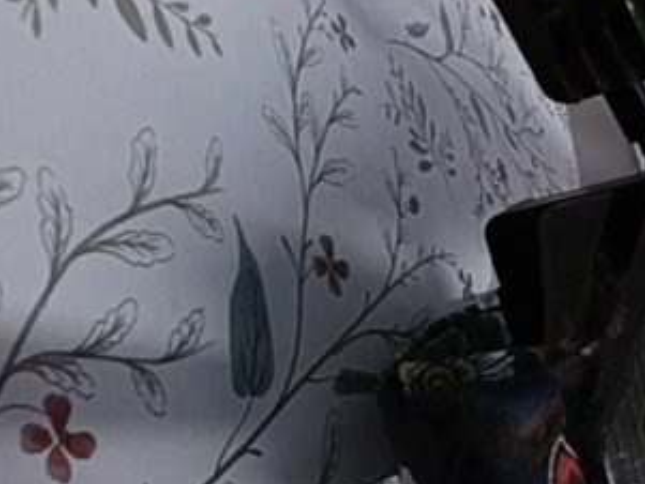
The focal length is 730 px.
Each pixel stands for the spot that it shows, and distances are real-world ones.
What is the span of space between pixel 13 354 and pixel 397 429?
0.060m

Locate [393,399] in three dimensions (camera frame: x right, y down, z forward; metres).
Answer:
(0.011, 0.025, 0.115)

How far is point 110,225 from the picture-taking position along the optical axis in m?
0.117

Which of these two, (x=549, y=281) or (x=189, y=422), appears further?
(x=549, y=281)

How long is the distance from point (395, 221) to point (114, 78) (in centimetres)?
10.3

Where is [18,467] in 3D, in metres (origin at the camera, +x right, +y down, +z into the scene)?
(-0.042, 0.030, 0.090)

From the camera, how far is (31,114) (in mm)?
107

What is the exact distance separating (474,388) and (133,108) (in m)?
0.076

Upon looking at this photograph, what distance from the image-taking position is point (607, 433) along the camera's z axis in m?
0.105

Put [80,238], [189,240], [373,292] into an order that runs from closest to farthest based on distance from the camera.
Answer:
[80,238]
[189,240]
[373,292]

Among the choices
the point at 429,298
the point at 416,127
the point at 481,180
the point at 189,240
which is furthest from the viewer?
the point at 481,180

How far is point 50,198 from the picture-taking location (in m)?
0.107

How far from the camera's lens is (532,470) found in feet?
0.329

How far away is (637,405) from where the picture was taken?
11.1 cm

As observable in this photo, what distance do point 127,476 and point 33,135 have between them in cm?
5.4

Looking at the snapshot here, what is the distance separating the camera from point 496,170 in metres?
0.300

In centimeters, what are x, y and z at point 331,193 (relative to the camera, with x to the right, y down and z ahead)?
(0.2, -1.2, 18.0)

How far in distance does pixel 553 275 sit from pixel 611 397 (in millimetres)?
41

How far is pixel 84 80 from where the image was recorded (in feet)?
0.390

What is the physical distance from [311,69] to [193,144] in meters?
0.058

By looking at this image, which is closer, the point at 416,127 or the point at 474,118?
the point at 416,127

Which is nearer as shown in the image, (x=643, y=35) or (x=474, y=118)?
(x=643, y=35)

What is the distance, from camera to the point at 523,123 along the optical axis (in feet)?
1.202
